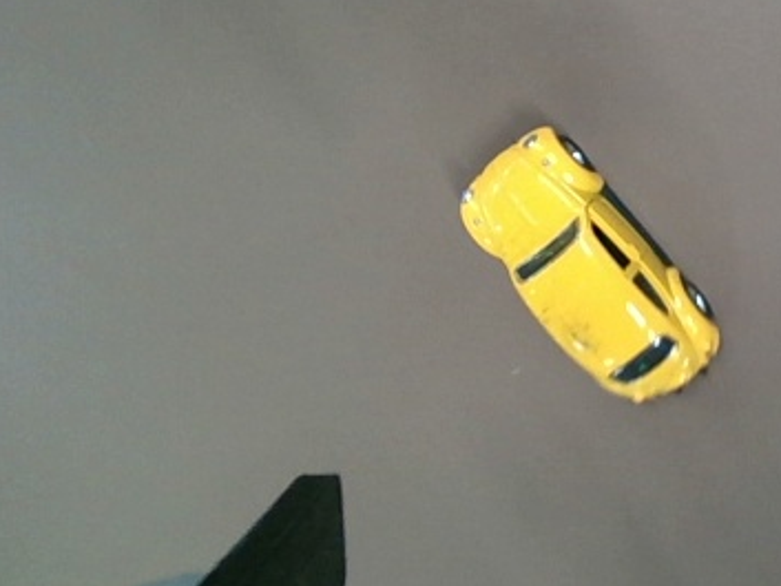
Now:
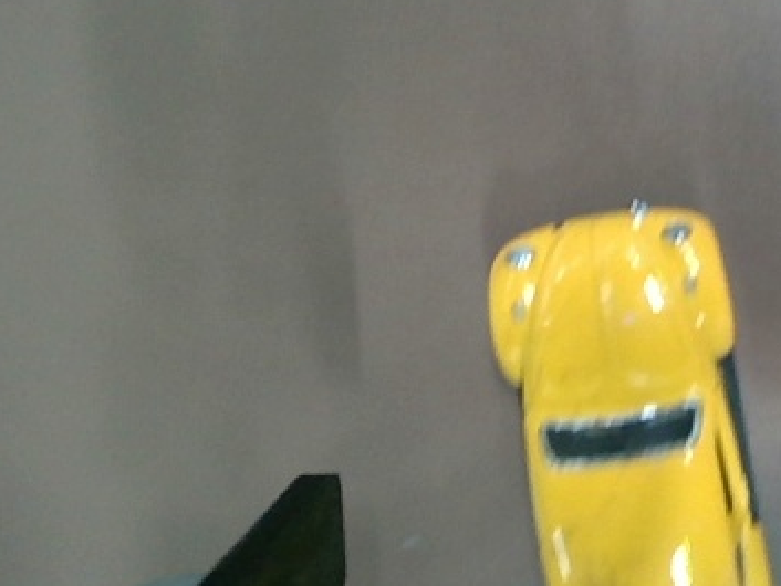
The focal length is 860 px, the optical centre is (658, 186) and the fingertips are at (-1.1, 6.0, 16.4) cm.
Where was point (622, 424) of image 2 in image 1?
[547, 247]
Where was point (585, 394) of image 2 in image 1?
[526, 244]
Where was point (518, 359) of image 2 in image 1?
[491, 244]
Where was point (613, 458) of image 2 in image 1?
[548, 264]
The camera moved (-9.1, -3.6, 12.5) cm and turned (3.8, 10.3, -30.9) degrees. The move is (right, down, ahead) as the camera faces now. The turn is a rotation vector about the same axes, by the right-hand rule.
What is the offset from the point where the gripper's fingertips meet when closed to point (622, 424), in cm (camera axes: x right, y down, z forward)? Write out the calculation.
In image 1: (547, 247)
Lens distortion: small
With the camera's turn undone = (547, 247) rotated by (-3.8, -10.3, 30.9) degrees = (359, 195)
Shift in x = 359 − 622 = -263 px
Pixels from centre = 359 − 658 = -299 px
Depth = (focal length × move right − pixels from centre × move ahead) / shift = (860 × (-9.1) − (-299) × 12.5) / (-263) = (-7826 − (-3737.5)) / (-263) = -4088.5 / (-263) = 15.5 cm
Right of the camera = (x − centre x) × depth / focal length = (622 − 658) × 15.5 / 860 = -0.6 cm
Down from the camera = (y − centre y) × depth / focal length = (424 − 186) × 15.5 / 860 = 4.3 cm
From the fingertips = (right, down, depth) − fingertips = (-0.6, 4.3, 15.5) − (-1.1, 6.0, 16.4) = (0.5, -1.7, -0.9) cm
If I closed now, would that point be between the fingertips? maybe
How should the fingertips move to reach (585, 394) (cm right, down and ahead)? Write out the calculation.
In image 1: (526, 244)
Lens distortion: small
With the camera's turn undone = (526, 244) rotated by (-3.8, -10.3, 30.9) degrees = (341, 181)
Shift in x = 341 − 585 = -244 px
Pixels from centre = 341 − 658 = -317 px
Depth = (focal length × move right − pixels from centre × move ahead) / shift = (860 × (-9.1) − (-317) × 12.5) / (-244) = (-7826 − (-3962.5)) / (-244) = -3863.5 / (-244) = 15.8 cm
Right of the camera = (x − centre x) × depth / focal length = (585 − 658) × 15.8 / 860 = -1.3 cm
Down from the camera = (y − centre y) × depth / focal length = (394 − 186) × 15.8 / 860 = 3.8 cm
From the fingertips = (right, down, depth) − fingertips = (-1.3, 3.8, 15.8) − (-1.1, 6.0, 16.4) = (-0.2, -2.2, -0.6) cm
If I closed now, would that point be between the fingertips? no
